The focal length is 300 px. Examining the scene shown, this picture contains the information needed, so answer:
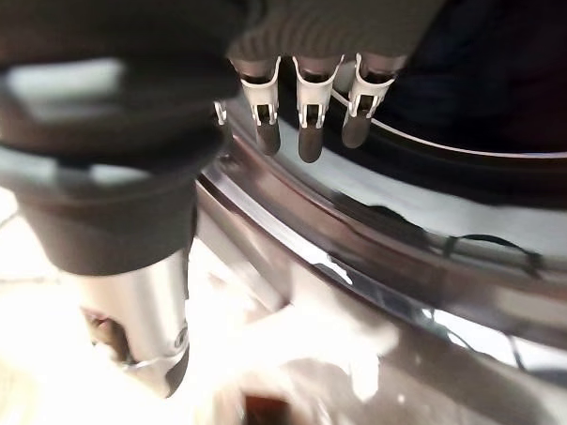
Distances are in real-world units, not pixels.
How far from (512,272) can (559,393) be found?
0.06 m

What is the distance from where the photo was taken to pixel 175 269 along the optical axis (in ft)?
0.24

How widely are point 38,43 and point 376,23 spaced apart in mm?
63

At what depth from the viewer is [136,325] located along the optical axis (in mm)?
72

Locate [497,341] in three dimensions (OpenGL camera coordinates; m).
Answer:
(0.113, -0.069, -0.159)

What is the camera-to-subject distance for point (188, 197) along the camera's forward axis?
67mm

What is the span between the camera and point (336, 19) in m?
0.06

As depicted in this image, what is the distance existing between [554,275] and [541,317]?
24 millimetres

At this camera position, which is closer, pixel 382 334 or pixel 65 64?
pixel 65 64

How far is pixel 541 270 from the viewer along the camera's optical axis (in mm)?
164

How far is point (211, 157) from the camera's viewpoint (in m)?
0.07

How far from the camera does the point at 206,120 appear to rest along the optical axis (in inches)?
2.39

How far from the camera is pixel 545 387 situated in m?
0.15

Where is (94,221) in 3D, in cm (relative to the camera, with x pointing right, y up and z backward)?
(-3.7, -0.2, -5.7)

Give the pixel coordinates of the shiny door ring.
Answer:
(381, 229)

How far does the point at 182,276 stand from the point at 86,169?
3.7 centimetres

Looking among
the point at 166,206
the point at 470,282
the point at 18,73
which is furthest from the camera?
the point at 470,282

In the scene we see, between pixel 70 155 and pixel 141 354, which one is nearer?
pixel 70 155
